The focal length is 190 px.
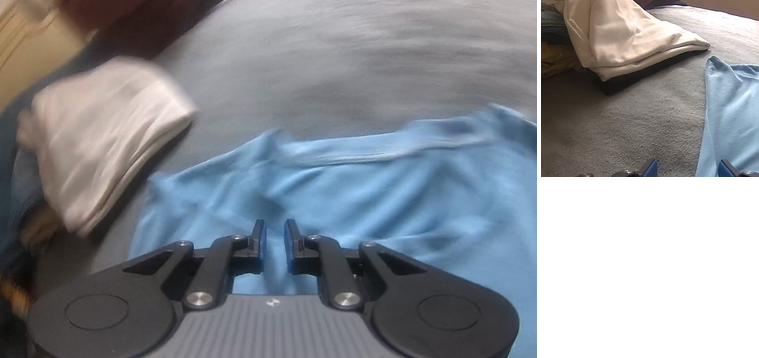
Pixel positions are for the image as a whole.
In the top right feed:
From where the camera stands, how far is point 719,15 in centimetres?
64.7

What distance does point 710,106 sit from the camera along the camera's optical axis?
0.700 ft

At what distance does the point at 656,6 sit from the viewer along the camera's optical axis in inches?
28.42

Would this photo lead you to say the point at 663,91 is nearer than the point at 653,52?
Yes

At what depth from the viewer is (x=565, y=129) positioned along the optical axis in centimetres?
18.9

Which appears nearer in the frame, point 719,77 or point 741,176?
point 741,176

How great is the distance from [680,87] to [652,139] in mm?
94

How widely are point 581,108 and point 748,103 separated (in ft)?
0.677

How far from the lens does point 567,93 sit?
0.241 meters

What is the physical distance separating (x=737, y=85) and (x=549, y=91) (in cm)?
27.0

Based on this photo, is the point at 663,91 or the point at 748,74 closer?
the point at 663,91

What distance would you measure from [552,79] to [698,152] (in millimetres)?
241

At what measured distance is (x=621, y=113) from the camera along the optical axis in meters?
0.208

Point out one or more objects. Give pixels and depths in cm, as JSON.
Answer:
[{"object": "grey bed", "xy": [609, 123], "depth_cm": 19.6}, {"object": "folded white garment", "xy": [625, 31], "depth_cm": 28.5}, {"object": "light blue T-shirt", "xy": [757, 129], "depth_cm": 18.2}]

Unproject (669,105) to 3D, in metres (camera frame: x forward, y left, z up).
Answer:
(0.217, -0.022, -0.020)

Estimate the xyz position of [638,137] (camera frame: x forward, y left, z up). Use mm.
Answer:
(179, 12, -47)

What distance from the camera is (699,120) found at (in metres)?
0.197

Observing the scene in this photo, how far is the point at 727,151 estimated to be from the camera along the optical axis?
0.525ft
